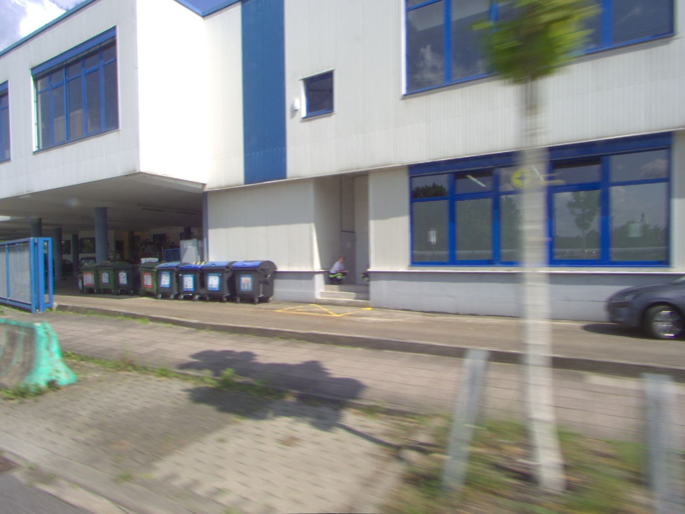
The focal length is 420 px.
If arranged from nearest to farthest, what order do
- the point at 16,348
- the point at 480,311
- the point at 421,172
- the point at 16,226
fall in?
the point at 16,348, the point at 480,311, the point at 421,172, the point at 16,226

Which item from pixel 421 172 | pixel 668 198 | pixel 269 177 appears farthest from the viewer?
pixel 269 177

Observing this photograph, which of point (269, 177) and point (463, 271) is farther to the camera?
point (269, 177)

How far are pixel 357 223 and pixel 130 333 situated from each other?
10.5 meters

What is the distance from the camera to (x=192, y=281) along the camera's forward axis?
1582 centimetres

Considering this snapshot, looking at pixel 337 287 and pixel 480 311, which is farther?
pixel 337 287

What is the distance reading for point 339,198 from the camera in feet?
51.8

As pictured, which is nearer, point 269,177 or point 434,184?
point 269,177

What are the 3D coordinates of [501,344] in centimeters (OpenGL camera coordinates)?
(280, -148, -743)

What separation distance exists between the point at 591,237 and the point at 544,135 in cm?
933

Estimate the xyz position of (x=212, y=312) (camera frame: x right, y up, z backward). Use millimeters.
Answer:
(-3737, -1544, -11925)

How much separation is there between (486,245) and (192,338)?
8.00m

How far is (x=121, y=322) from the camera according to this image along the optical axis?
9.00m

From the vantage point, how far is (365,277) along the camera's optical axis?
14.0 metres

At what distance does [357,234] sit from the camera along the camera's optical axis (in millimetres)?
16857

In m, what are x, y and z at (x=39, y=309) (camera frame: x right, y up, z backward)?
(-8.60, -1.43, -11.69)

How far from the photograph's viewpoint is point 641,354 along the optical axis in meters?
6.62

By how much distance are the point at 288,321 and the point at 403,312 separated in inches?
152

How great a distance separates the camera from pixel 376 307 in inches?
515

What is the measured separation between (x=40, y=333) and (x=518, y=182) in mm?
10671

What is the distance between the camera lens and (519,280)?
36.2 ft

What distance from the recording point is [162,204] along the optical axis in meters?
23.1

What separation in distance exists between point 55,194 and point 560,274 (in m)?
20.6
